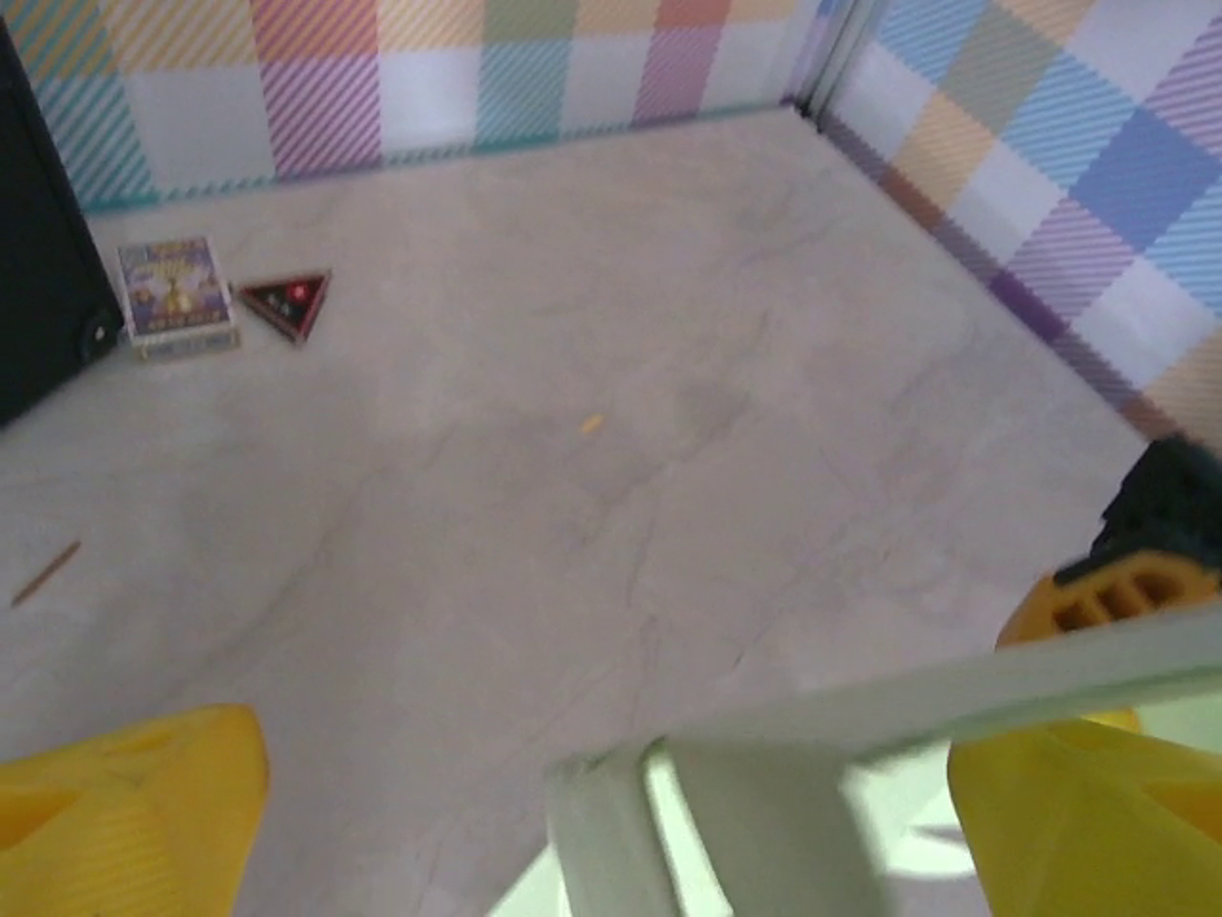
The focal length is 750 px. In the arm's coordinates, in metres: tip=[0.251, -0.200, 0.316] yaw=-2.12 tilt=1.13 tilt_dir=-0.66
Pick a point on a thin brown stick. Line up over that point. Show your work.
Thin brown stick: at (65, 554)
Where the gripper would land: below the picture
Error right in the picture ≈ -0.213 m
Error up in the picture ≈ 0.168 m
Picture right, in the arm's axes = (cos(yaw), sin(yaw)) = (cos(-2.12), sin(-2.12)) = (-0.522, -0.853)
Picture up, in the arm's axes = (-sin(yaw), cos(yaw)) = (0.853, -0.522)
Move = error right × picture right + error up × picture up = -0.213 × (-0.522, -0.853) + 0.168 × (0.853, -0.522) = (0.254, 0.094) m
Goal = tip + move = (0.251, -0.200) + (0.254, 0.094) = (0.505, -0.106) m
Distance to move = √(0.254² + 0.094²) = 0.271 m
Lined up already (within 0.02 m)? 0.271 ≥ 0.02, so no
